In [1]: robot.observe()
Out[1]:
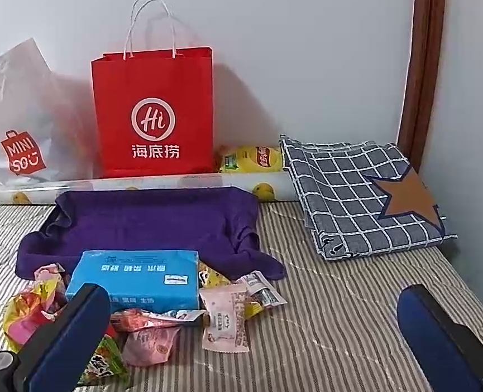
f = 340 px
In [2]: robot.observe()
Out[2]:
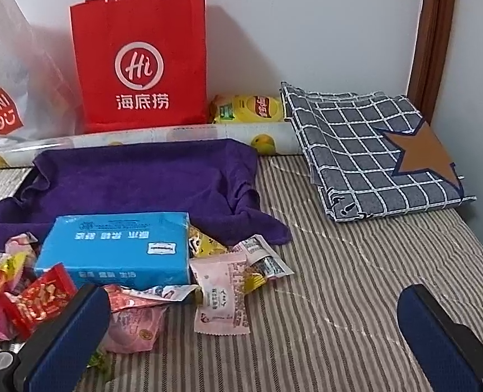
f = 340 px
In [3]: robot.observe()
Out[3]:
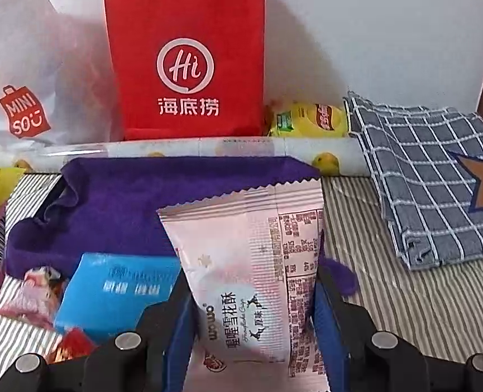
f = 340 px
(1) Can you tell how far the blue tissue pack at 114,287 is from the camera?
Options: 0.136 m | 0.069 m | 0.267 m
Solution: 0.267 m
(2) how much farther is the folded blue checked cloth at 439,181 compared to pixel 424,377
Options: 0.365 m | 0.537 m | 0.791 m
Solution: 0.365 m
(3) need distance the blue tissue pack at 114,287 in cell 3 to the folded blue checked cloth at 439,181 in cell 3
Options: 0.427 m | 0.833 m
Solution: 0.427 m
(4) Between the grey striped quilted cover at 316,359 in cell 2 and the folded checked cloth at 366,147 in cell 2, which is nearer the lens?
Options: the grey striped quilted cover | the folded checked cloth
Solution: the grey striped quilted cover
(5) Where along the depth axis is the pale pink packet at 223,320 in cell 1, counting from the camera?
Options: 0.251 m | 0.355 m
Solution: 0.355 m
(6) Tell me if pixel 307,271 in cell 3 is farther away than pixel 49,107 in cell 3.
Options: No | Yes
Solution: No
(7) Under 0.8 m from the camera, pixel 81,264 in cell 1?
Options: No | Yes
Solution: Yes
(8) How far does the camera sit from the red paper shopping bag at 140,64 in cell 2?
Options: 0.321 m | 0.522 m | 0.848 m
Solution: 0.522 m
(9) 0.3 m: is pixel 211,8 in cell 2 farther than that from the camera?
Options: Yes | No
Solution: Yes
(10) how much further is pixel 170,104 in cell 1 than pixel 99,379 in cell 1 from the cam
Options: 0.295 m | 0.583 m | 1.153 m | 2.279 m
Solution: 0.295 m
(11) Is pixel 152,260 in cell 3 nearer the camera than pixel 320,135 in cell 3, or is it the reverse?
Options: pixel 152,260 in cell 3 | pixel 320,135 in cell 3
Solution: pixel 152,260 in cell 3
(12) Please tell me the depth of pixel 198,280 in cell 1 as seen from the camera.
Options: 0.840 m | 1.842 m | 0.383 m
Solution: 0.383 m
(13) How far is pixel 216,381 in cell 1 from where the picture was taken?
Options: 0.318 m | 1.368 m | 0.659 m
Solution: 0.318 m
